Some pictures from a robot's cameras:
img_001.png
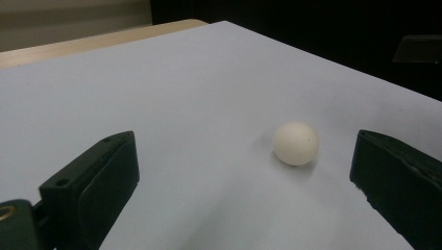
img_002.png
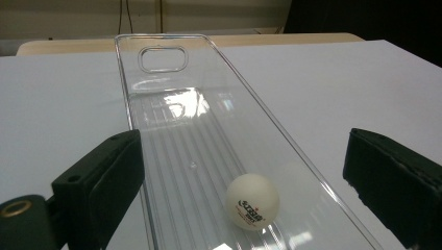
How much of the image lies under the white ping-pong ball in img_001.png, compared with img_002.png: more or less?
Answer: more
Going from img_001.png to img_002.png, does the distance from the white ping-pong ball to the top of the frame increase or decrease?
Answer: increase
